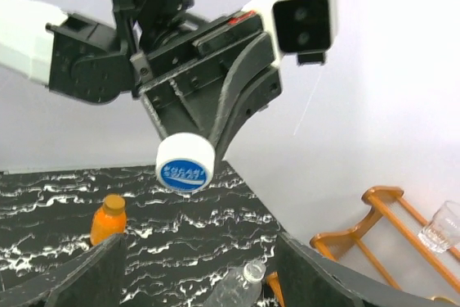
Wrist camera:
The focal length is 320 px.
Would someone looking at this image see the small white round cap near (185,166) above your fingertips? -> Yes
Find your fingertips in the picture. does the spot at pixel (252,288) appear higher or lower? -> Lower
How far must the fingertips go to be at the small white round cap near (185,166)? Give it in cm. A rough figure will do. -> Approximately 4 cm
